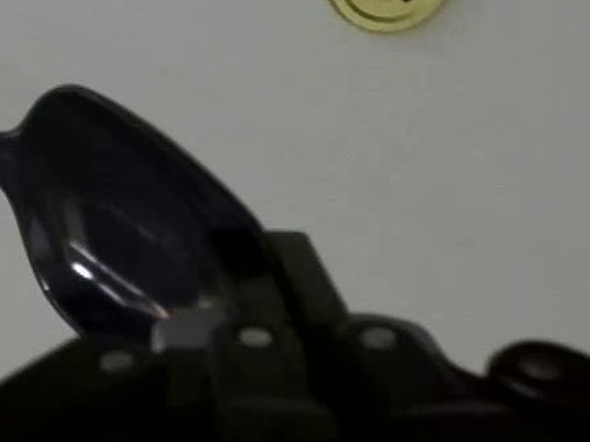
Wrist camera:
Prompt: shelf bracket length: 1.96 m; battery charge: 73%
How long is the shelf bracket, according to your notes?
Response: 1.96 m

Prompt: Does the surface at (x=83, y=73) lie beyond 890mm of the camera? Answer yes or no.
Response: no

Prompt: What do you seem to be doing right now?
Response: I seem to be picking up or handling a spoon.

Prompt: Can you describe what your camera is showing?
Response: A dark, shiny spoon is beside the dark gripper parts at the bottom, over a plain pale surface with part of a round yellowish object at the top edge.

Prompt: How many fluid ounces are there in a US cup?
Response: There are 8 US fluid ounces in a US cup.

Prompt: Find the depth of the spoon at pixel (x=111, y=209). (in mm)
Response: 177mm

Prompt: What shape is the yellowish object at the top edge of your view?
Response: It looks round, though only part of it is in view.

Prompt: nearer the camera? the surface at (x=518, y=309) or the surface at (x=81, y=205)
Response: the surface at (x=81, y=205)

